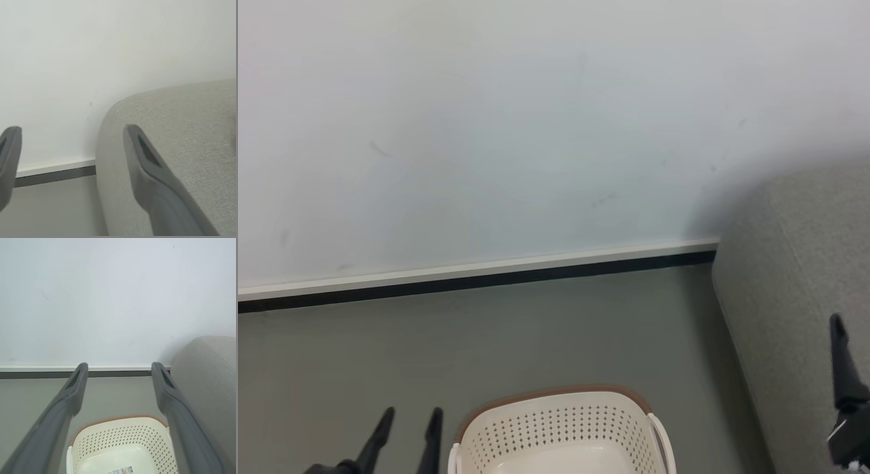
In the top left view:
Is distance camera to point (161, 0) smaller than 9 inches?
Nope
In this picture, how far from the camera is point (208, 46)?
Around 25.0 inches.
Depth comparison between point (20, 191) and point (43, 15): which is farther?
The more distant is point (20, 191).
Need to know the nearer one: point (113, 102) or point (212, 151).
That's point (212, 151).
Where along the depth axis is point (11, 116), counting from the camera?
The camera is 23.7 inches from point (11, 116).
